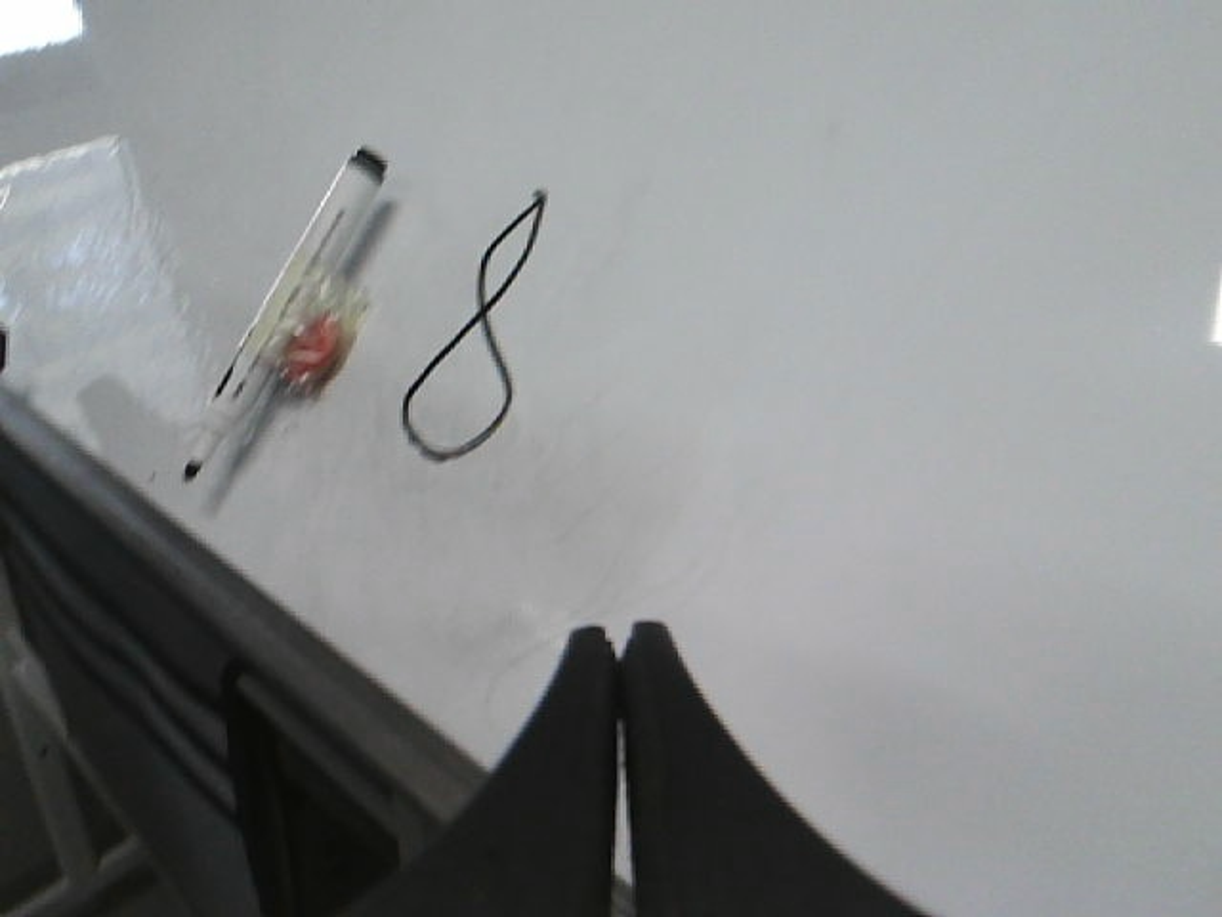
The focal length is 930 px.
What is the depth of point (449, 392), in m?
0.328
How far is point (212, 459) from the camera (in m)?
0.389
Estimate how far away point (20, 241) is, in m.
0.581
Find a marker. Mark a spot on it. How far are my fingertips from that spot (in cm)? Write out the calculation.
Where the fingertips would meet: at (624, 692), depth ≈ 11.7 cm
Marker: at (283, 312), depth ≈ 37.6 cm
Forward = object depth - fingertip depth = 37.6 - 11.7 = 25.9 cm
Right of the fingertips ≈ -13.5 cm
Down from the fingertips ≈ -8.2 cm
Straight-line distance = √(forward² + right² + down²) = √(25.9² + (-13.5)² + (-8.2)²) = 30.3 cm
